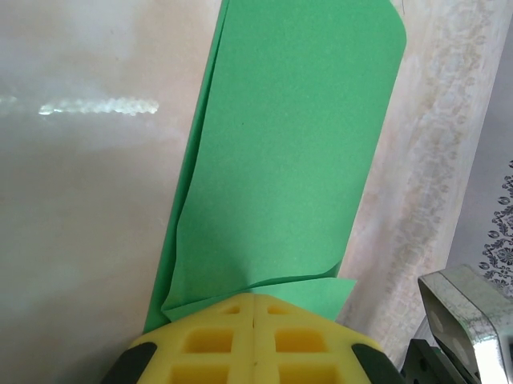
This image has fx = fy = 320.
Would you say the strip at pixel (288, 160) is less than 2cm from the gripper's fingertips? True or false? False
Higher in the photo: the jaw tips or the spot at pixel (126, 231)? The spot at pixel (126, 231)
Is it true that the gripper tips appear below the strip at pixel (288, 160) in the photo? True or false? True
